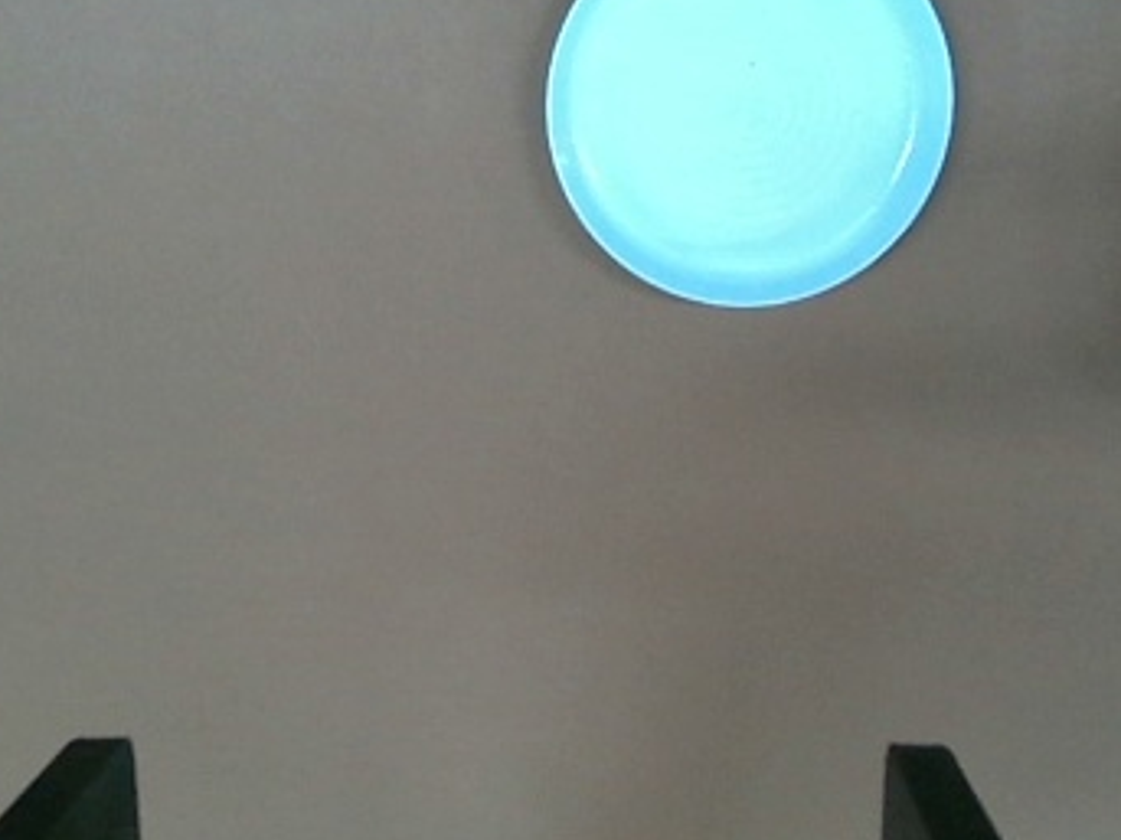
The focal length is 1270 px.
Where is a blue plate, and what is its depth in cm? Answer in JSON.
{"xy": [750, 70], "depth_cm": 59.0}
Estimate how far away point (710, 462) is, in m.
0.641
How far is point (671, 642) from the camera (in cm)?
66.7
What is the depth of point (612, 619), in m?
0.665
